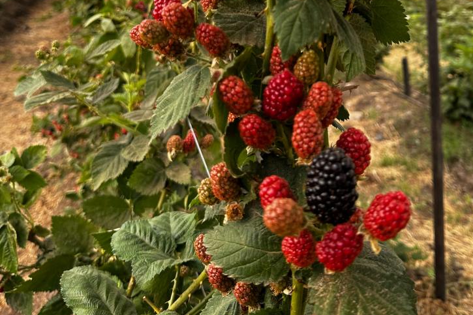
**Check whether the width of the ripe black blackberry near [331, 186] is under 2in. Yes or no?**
yes

